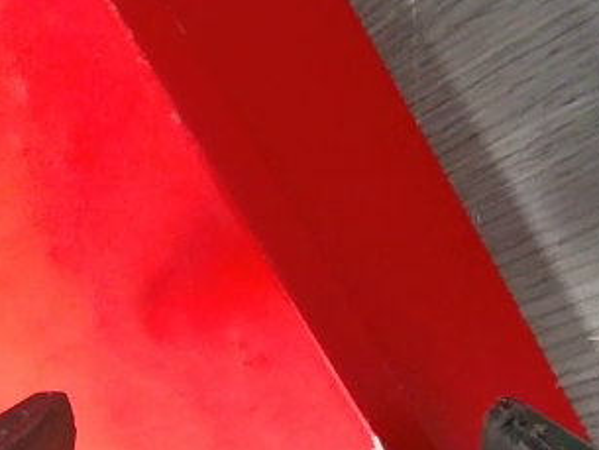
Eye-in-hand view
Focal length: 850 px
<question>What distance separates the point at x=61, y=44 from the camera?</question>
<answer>approx. 13.6 cm</answer>
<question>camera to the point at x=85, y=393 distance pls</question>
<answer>approx. 16.6 cm</answer>
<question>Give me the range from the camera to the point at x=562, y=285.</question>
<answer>approx. 18.4 cm</answer>
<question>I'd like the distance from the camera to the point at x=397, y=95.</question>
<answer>approx. 18.3 cm</answer>
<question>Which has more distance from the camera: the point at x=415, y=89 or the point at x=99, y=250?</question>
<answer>the point at x=415, y=89</answer>
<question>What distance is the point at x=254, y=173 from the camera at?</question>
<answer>approx. 13.9 cm</answer>
